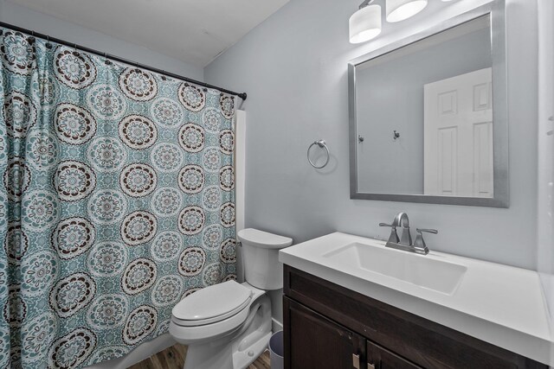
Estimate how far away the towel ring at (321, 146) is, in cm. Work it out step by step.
Edge pixels: (319, 139), (319, 169)
Actual size: about 18.4 cm
Size in the image = 169 - 139 = 30 px
Focal length: about 230 px
Depth = focal length * actual size / size in the image = 230 * 18.4 / 30 = 141.1 cm
